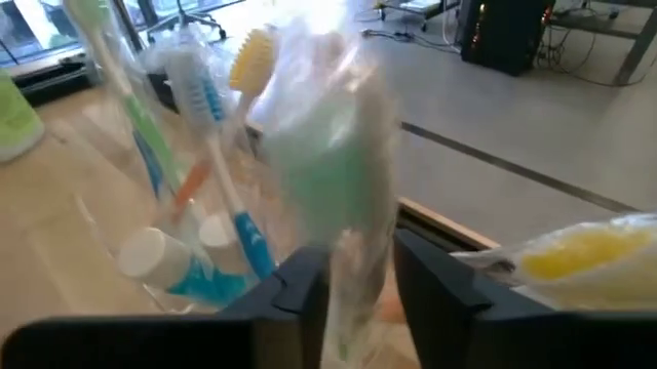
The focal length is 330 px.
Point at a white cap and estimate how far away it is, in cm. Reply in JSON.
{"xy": [154, 257], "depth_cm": 13.6}
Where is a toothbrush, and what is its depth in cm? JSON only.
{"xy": [94, 21], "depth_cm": 16.3}
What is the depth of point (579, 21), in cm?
225.4
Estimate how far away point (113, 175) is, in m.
0.320
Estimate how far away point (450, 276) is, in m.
0.071
